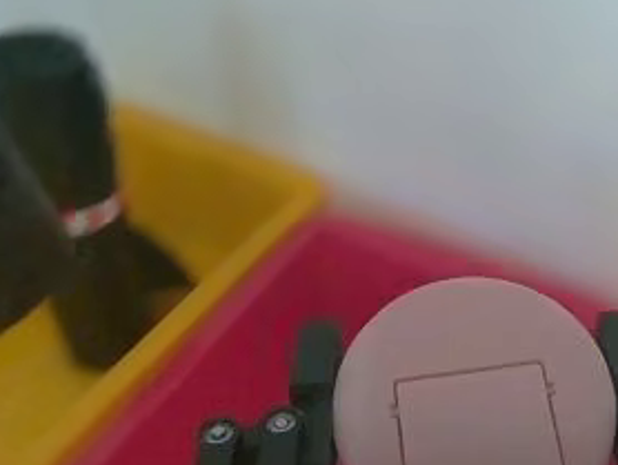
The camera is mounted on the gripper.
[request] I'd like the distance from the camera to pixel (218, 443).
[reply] around 14.8 cm
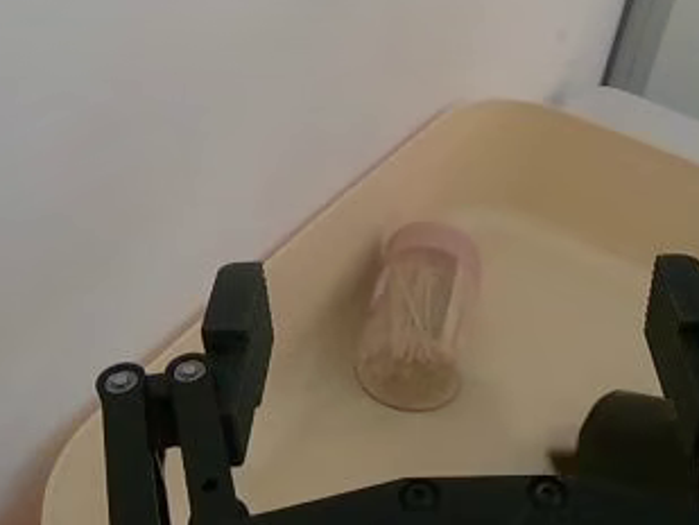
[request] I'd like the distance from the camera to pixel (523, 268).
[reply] around 48.1 cm
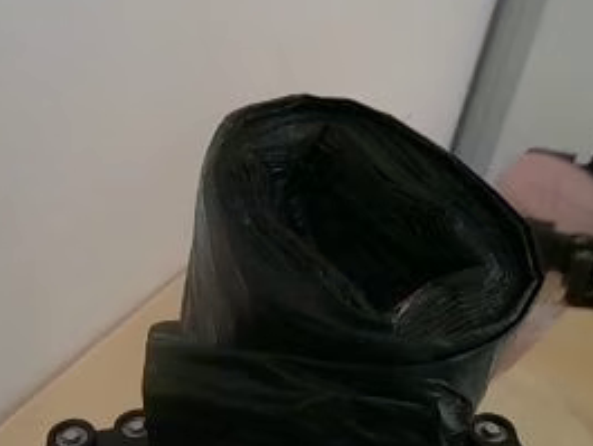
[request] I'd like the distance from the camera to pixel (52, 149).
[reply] around 28.7 cm
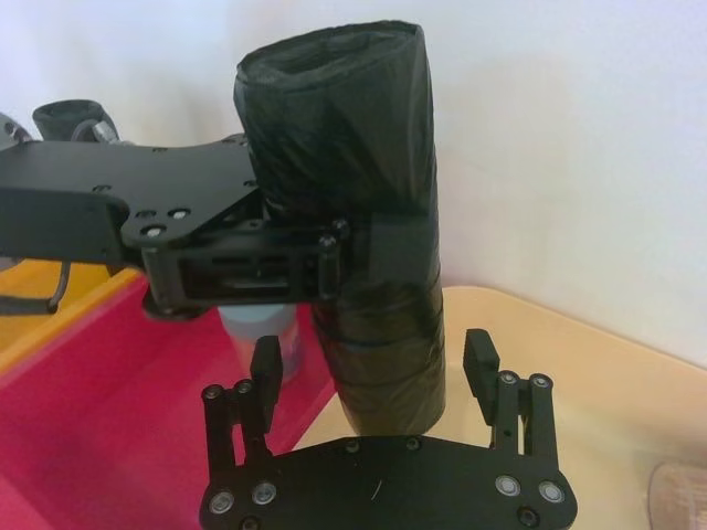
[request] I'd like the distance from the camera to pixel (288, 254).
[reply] around 10.8 cm
